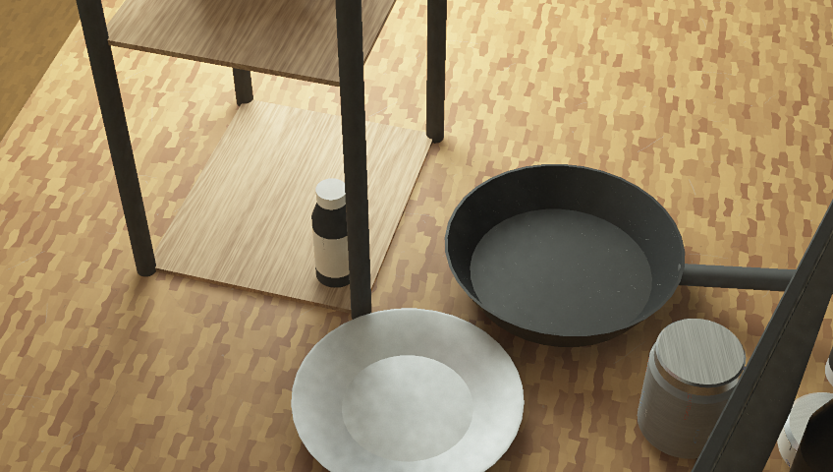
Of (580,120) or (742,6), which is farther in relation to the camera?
(742,6)

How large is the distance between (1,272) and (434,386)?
46.8 cm

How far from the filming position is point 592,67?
154.6cm

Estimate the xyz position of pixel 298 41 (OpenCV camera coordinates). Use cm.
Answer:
(-10.2, -16.7, 109.7)

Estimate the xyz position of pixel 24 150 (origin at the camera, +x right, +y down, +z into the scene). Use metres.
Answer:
(-0.444, -0.096, 1.436)

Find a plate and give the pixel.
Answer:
(407, 395)

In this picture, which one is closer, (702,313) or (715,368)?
(715,368)

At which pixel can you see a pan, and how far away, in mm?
[576,255], 1319 mm

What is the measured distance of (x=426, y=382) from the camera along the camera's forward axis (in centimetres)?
120.2

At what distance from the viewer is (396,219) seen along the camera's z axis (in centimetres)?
135.3

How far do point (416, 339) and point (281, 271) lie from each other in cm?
16.7

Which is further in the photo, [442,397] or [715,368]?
[442,397]

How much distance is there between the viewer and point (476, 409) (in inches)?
46.38

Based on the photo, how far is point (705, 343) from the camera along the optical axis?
43.41 inches

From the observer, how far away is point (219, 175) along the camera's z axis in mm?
1400

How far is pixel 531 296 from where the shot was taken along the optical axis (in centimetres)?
127.8

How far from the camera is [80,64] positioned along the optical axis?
1547mm

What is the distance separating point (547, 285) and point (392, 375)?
0.636 feet

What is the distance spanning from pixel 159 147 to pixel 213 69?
0.151m
